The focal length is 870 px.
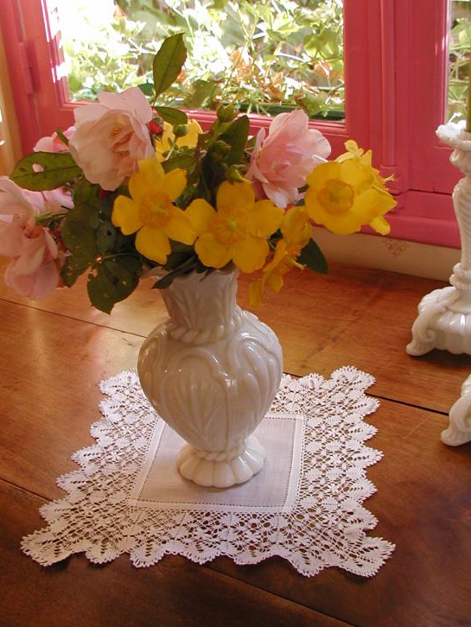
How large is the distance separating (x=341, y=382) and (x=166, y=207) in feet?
1.66

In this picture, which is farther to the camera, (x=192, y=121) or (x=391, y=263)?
(x=391, y=263)

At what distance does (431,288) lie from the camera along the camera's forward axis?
4.53 feet

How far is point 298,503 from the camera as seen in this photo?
937mm

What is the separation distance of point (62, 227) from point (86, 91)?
3.68 ft

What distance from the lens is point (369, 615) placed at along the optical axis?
797 millimetres

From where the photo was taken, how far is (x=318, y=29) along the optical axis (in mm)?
1455

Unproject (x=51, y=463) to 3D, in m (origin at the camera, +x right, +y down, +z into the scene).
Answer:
(-0.22, 0.18, 1.03)

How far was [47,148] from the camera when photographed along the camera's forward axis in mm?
822

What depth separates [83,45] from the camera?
1763 millimetres

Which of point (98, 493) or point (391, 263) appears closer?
point (98, 493)

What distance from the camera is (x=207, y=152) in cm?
75

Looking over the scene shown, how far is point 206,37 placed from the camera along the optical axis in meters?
1.59

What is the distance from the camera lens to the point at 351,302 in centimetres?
136

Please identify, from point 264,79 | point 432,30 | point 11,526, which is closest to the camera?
point 11,526

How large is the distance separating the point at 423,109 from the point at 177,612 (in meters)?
0.89

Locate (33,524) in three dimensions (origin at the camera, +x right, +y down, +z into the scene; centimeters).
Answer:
(-22, 23, 94)

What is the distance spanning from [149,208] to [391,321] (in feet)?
2.17

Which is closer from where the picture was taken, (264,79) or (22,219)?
(22,219)

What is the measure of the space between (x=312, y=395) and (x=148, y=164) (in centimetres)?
50

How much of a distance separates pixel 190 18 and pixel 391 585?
1.14m

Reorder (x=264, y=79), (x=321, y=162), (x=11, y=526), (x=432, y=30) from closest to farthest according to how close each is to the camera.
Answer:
(x=321, y=162) → (x=11, y=526) → (x=432, y=30) → (x=264, y=79)

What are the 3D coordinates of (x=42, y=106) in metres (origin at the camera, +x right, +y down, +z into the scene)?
(-0.41, -0.44, 1.83)
